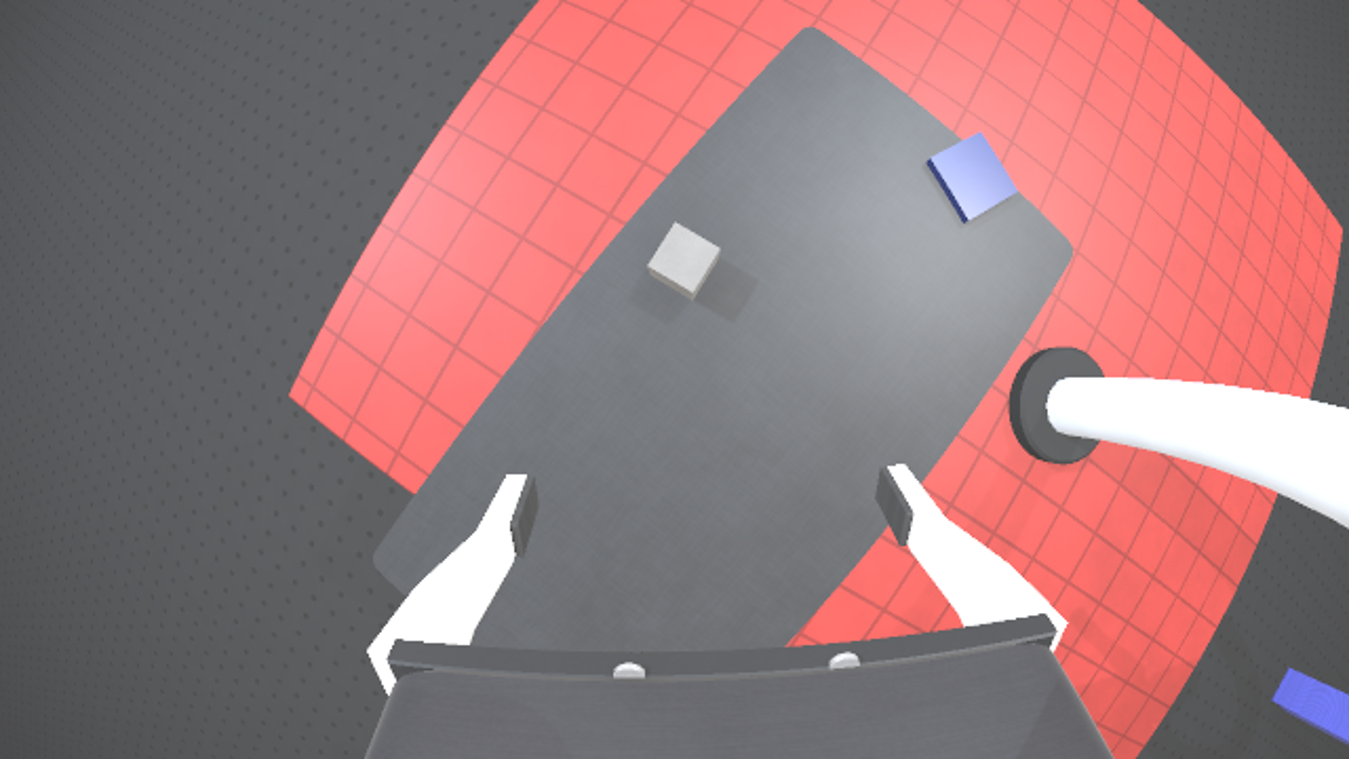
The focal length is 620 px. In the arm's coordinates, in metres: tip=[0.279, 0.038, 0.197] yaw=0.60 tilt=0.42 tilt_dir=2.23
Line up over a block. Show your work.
Block: pixel (683, 260)
Where the gripper would land: (696, 426)
Gap right in the image: about -0.007 m
Gap up in the image: about 0.109 m
Image right, in the arm's axes = (cos(yaw), sin(yaw)) = (cos(0.60), sin(0.60)) = (0.825, 0.565)
Image up, in the arm's axes = (-sin(yaw), cos(yaw)) = (-0.565, 0.825)
Move = gap right * image right + gap up * image up = -0.007 * (0.825, 0.565) + 0.109 * (-0.565, 0.825) = (-0.067, 0.086) m
Target = tip + move = (0.279, 0.038) + (-0.067, 0.086) = (0.212, 0.124) m
Length of the move = sqrt((-0.067)^2 + 0.086^2) = 0.109 m
Lined up before moving (within 0.02 m)? 0.109 >= 0.02, so no
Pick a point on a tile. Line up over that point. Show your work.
Tile: pixel (972, 176)
Where the gripper would land: (696, 426)
Gap right in the image: about 0.215 m
Gap up in the image: about 0.183 m
Image right, in the arm's axes = (cos(yaw), sin(yaw)) = (cos(0.60), sin(0.60)) = (0.825, 0.565)
Image up, in the arm's axes = (-sin(yaw), cos(yaw)) = (-0.565, 0.825)
Move = gap right * image right + gap up * image up = 0.215 * (0.825, 0.565) + 0.183 * (-0.565, 0.825) = (0.074, 0.272) m
Target = tip + move = (0.279, 0.038) + (0.074, 0.272) = (0.353, 0.310) m
Length of the move = sqrt(0.074^2 + 0.272^2) = 0.282 m
Lined up before moving (within 0.02 m)? 0.282 >= 0.02, so no
